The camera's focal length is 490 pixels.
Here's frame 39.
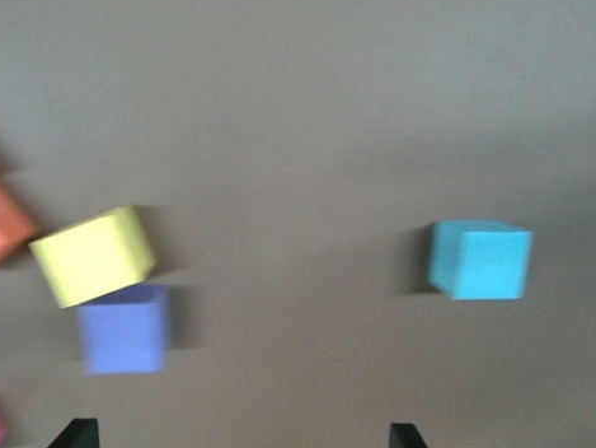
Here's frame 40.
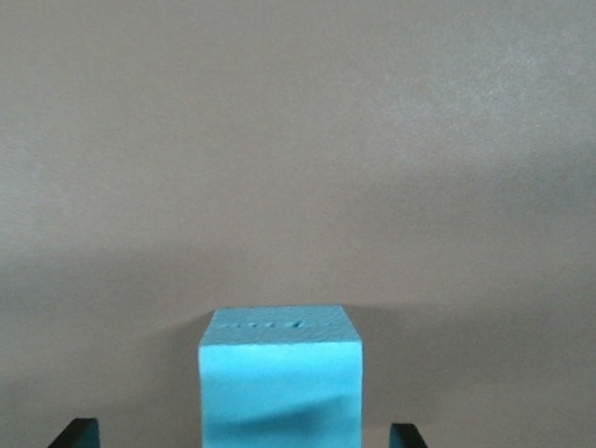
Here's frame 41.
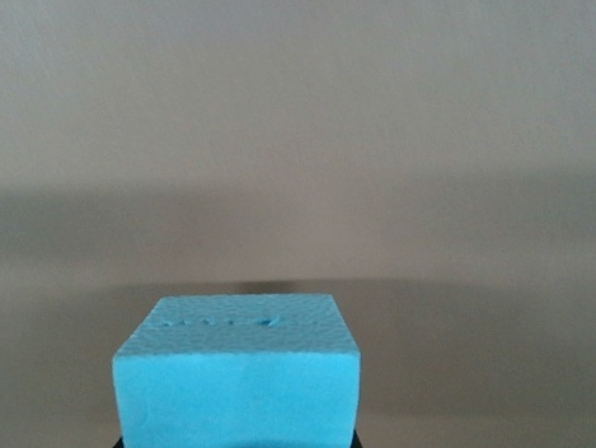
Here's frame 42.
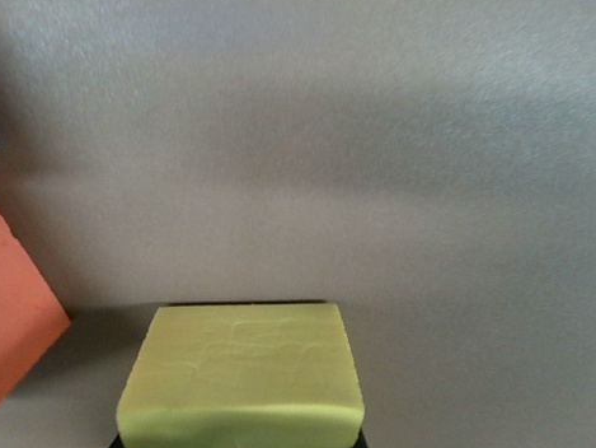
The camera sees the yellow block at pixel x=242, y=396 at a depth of 12.3 centimeters.
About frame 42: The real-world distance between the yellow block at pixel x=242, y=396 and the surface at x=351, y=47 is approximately 11.0 centimeters.
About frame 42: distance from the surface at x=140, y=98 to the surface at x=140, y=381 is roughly 8.8 centimeters
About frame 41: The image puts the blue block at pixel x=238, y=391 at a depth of 11.1 centimeters.
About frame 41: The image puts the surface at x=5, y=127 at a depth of 19.5 centimeters.
